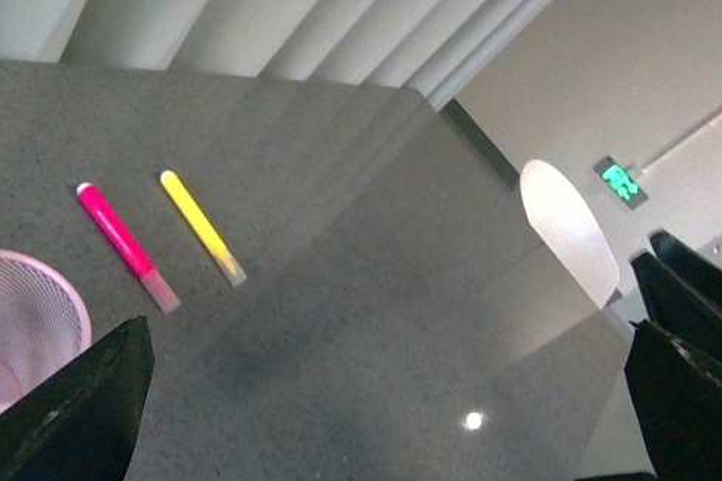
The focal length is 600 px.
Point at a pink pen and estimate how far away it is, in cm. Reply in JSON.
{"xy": [88, 195], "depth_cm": 48.3}
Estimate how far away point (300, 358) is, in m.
0.528
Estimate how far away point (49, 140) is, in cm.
50.5
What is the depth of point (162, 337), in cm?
44.7
